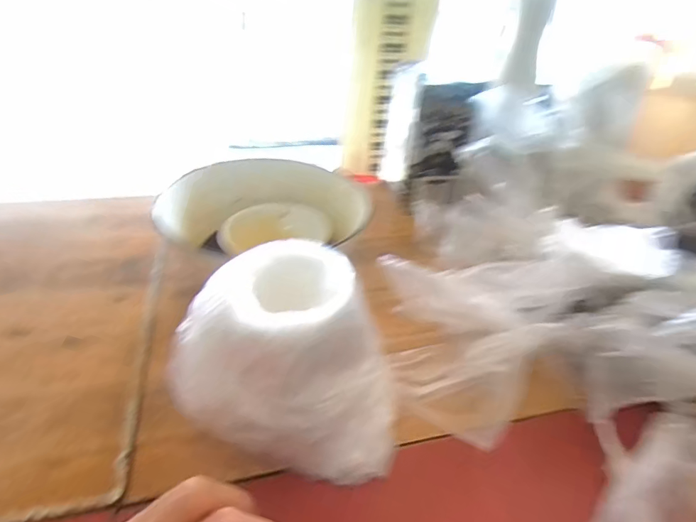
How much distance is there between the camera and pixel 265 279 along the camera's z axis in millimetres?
285

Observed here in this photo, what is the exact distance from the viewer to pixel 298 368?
0.849 ft

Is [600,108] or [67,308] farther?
[600,108]

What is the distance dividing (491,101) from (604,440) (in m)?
0.286

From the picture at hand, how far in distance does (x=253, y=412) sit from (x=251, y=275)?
0.082 meters

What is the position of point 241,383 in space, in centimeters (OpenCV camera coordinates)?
(-6.1, 7.0, 26.1)

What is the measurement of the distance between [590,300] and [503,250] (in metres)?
0.088

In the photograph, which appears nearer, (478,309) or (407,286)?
(478,309)

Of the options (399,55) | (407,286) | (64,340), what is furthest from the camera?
(399,55)

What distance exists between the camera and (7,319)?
0.378m

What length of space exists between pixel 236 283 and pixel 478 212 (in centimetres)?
26.2

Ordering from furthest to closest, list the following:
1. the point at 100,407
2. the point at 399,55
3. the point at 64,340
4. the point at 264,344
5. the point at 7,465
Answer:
the point at 399,55
the point at 64,340
the point at 100,407
the point at 7,465
the point at 264,344

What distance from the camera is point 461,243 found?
0.435 metres

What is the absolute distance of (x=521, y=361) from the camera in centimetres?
33.8

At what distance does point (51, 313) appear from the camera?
0.386 m

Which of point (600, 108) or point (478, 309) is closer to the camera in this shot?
point (478, 309)

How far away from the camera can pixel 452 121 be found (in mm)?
501

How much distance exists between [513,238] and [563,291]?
86mm

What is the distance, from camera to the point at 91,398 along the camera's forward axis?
1.080 ft

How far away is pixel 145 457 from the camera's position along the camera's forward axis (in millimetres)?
295

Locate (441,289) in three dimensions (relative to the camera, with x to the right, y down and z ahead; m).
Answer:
(0.081, 0.024, 0.381)

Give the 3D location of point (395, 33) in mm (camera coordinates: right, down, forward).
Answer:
(126, -598, 1112)

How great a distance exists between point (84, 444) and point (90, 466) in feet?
0.055
